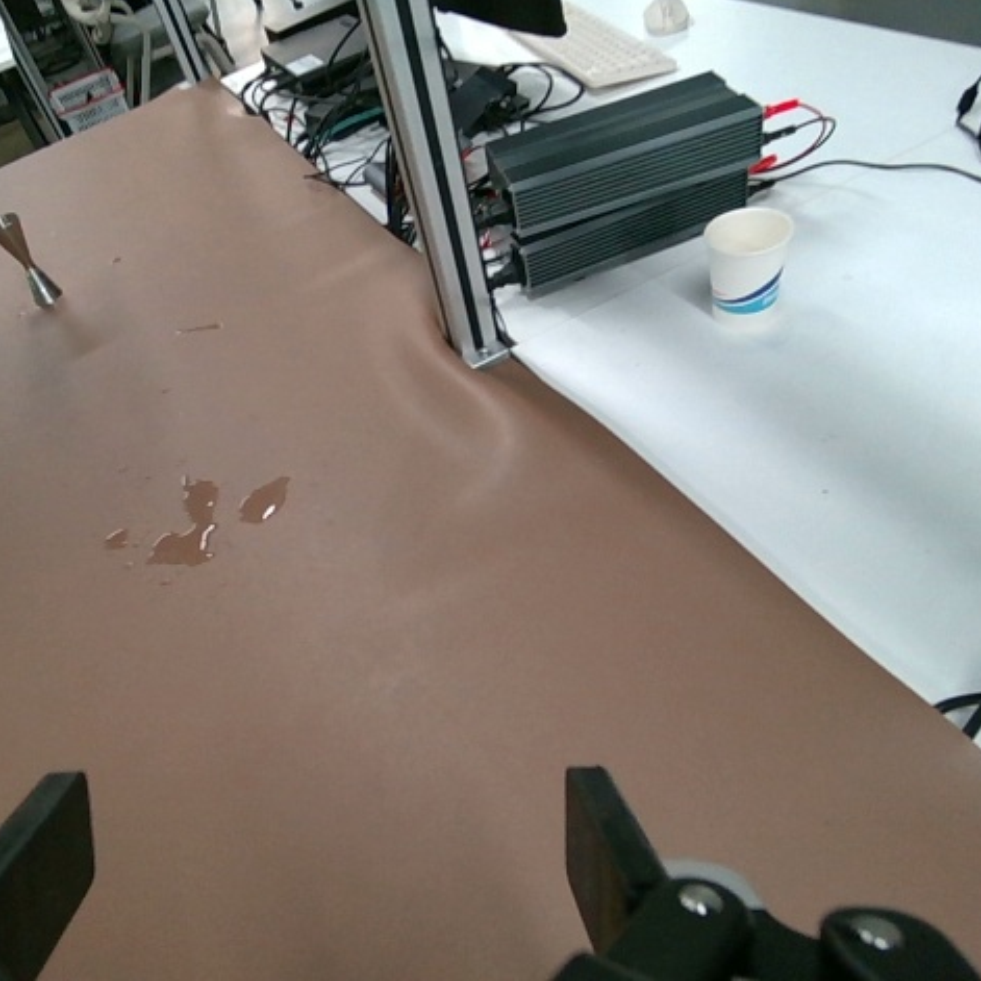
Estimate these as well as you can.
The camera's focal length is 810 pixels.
[request] In the camera image, which way should you not move to go from the grey metal jigger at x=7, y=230 toward the cup, left or right?
[reply] Left.
[request] Starting at the grey metal jigger in the picture, which horizontal direction leads away from the cup, left or right?
[reply] Left.
